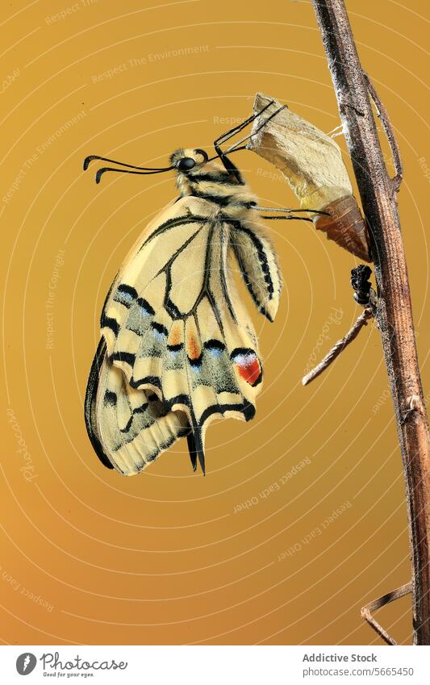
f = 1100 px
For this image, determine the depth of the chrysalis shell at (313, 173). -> It's roughly 5.7 inches from the lens.
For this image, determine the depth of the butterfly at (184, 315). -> It's roughly 6.8 inches from the lens.
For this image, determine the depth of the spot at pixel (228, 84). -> It's roughly 7.2 inches from the lens.
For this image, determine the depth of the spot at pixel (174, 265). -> It's roughly 6.8 inches from the lens.
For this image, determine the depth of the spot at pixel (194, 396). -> It's roughly 6.8 inches from the lens.
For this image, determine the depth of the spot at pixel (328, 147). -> It's roughly 5.7 inches from the lens.
